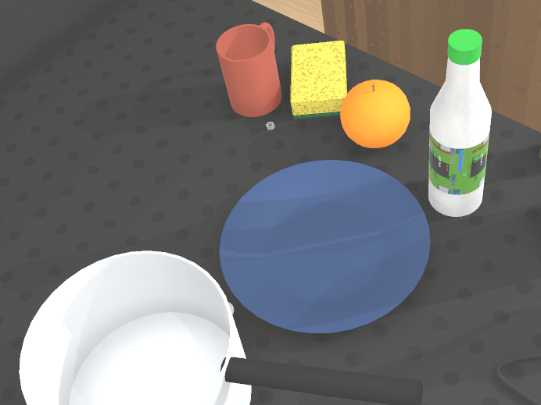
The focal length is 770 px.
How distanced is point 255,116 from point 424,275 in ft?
1.061

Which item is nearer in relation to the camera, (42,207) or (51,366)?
(51,366)

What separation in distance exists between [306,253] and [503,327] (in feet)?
0.728

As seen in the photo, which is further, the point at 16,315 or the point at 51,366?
the point at 16,315

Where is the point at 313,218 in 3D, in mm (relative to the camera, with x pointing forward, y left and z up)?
(889, -49, -18)

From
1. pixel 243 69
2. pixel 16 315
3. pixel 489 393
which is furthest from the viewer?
pixel 243 69

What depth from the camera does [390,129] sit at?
897 millimetres

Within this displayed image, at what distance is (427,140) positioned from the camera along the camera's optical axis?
3.090ft

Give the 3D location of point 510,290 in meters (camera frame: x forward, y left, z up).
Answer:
(0.800, -0.248, -0.091)

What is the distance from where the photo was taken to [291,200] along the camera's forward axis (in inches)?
35.63

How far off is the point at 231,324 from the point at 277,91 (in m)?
0.405

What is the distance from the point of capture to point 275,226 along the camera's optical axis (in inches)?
35.03

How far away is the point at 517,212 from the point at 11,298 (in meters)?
0.584

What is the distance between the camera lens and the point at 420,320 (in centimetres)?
79.4

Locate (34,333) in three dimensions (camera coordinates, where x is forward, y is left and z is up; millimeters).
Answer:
(726, 224, -125)

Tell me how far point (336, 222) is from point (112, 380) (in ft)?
0.990

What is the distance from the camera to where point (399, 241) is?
2.772 ft

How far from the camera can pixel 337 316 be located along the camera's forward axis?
795 millimetres

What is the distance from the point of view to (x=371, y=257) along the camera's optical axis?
84.4 centimetres

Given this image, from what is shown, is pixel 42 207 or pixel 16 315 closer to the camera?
pixel 16 315

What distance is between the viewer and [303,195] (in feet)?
2.976

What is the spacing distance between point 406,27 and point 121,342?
958 millimetres

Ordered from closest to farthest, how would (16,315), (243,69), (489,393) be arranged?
(489,393)
(16,315)
(243,69)
